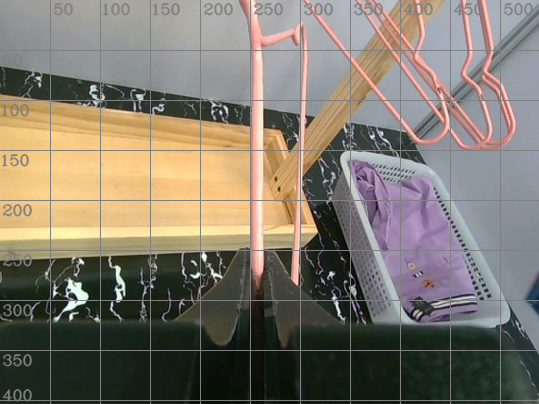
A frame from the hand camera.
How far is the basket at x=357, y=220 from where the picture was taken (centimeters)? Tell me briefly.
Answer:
Maybe 63.9 centimeters.
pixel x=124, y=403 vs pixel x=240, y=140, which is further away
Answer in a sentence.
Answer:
The farther one is pixel x=240, y=140.
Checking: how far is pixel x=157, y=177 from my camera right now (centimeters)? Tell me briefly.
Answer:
Estimated at 60.9 centimeters.
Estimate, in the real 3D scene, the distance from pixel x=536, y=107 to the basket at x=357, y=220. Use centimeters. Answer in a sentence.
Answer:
That's roughly 53.3 centimeters.
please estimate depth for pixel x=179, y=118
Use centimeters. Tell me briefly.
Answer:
Around 72.2 centimeters.
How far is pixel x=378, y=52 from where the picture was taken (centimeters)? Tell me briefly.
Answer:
Depth: 47.7 centimeters.
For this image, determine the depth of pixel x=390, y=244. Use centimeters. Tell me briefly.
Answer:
About 70.8 centimeters from the camera.
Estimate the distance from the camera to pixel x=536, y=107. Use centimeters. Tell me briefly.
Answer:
82.2 centimeters from the camera.
